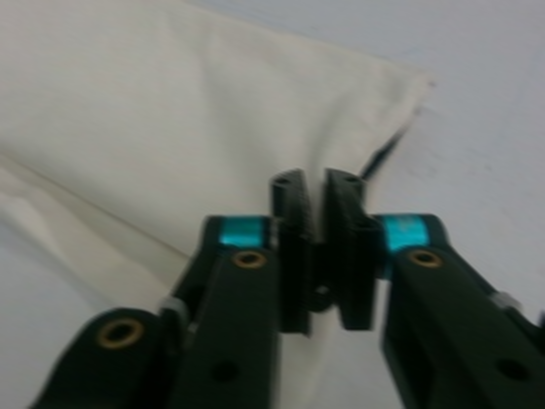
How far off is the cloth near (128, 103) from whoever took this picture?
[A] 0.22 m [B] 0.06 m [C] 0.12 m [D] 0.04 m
[A] 0.22 m
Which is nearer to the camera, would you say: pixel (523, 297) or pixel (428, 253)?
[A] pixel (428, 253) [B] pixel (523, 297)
[A] pixel (428, 253)
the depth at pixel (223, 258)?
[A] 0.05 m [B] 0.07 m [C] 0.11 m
[B] 0.07 m
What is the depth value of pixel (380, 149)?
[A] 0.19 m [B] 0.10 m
[A] 0.19 m
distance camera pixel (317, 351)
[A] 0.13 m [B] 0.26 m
[A] 0.13 m
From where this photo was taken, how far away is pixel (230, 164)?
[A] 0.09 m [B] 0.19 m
[B] 0.19 m
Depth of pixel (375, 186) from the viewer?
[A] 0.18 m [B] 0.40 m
[A] 0.18 m
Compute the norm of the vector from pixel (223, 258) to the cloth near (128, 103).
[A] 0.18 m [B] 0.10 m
[A] 0.18 m
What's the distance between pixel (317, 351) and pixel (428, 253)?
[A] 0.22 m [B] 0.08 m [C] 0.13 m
[B] 0.08 m
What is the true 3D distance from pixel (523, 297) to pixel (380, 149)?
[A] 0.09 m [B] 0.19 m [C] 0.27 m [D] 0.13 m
[A] 0.09 m
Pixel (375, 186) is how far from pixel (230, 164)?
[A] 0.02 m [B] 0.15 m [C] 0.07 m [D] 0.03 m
[C] 0.07 m
